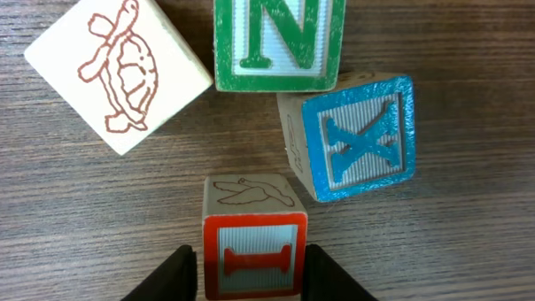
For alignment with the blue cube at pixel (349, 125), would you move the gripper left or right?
right
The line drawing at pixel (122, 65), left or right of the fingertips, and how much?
2.8 cm left
